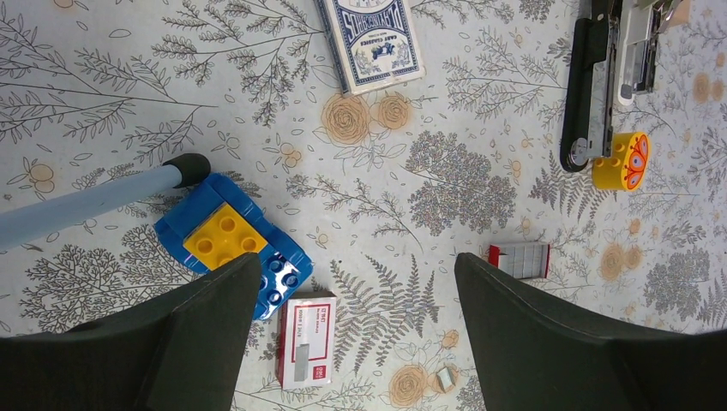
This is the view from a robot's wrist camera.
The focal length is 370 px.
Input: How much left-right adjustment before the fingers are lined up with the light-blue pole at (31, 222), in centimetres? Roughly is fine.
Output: 12 centimetres to the left
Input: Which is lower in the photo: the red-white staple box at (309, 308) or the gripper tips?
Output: the red-white staple box at (309, 308)
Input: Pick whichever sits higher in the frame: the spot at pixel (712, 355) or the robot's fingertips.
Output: the robot's fingertips
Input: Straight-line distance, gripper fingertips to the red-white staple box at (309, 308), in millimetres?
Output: 134 millimetres
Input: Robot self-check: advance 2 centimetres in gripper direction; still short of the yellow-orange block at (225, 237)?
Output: yep
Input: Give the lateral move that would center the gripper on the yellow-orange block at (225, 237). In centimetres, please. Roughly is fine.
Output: 7 centimetres to the left
